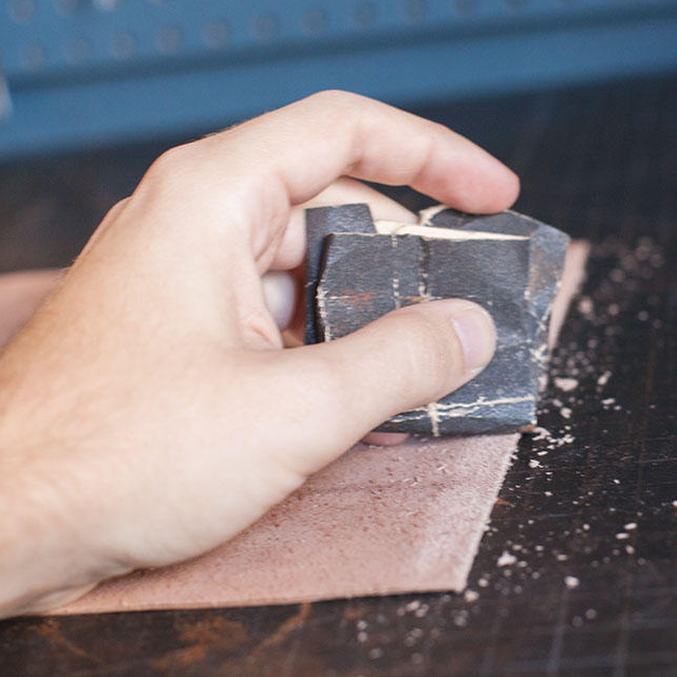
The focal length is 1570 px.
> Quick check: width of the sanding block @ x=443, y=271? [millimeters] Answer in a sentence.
In reality, the sanding block @ x=443, y=271 is 58 mm wide.
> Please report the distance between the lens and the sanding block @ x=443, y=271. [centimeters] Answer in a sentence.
Relative to the camera, the sanding block @ x=443, y=271 sits at a depth of 33.2 cm.
